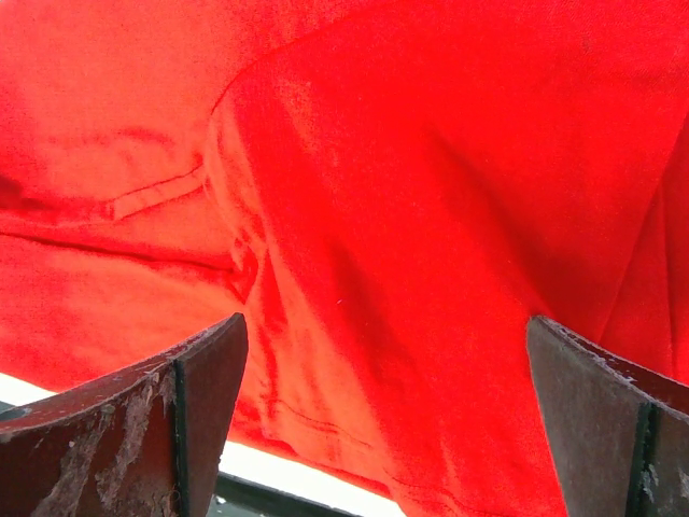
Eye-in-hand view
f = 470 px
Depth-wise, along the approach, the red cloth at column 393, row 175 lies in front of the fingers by 5.4 centimetres.
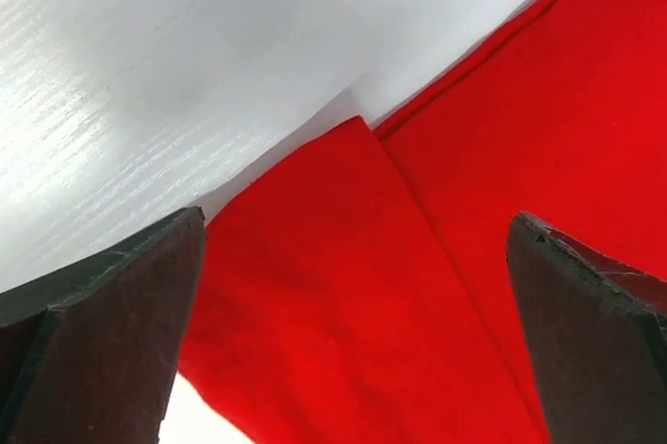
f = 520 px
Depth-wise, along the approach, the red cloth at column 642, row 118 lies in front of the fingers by 9.1 centimetres.
